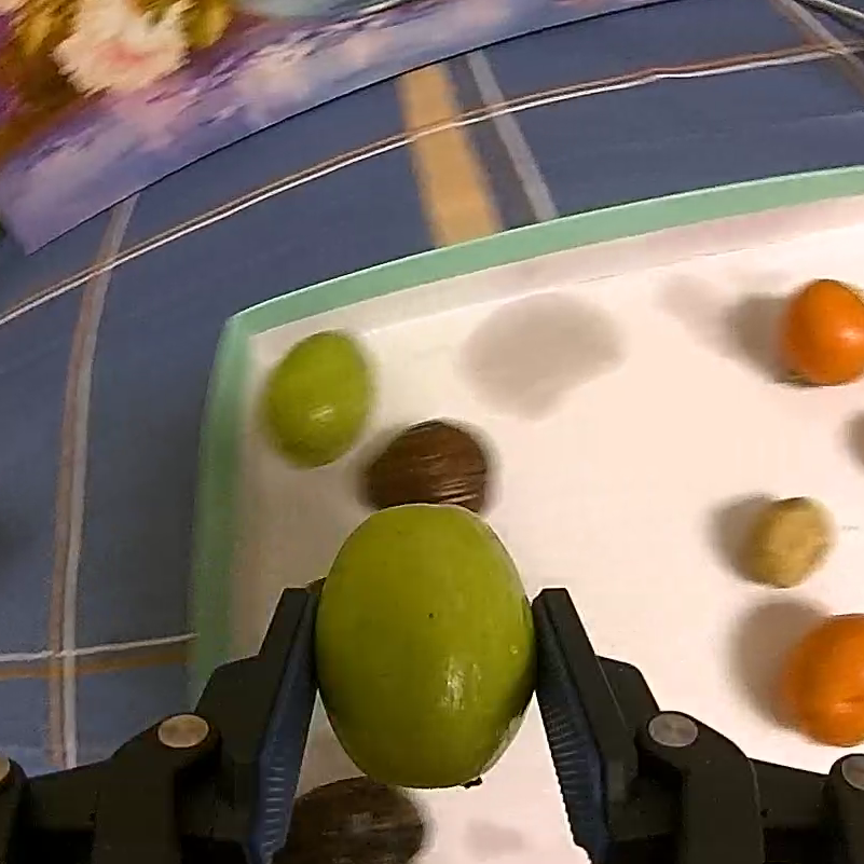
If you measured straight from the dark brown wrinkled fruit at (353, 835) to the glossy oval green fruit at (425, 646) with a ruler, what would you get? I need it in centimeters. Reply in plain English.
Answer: About 9.4 centimeters, straight-line.
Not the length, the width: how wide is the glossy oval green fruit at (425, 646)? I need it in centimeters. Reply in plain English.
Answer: About 3.6 centimeters, judging by the image.
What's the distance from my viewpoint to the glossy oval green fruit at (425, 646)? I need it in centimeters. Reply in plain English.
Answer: Looks like 9.6 centimeters.
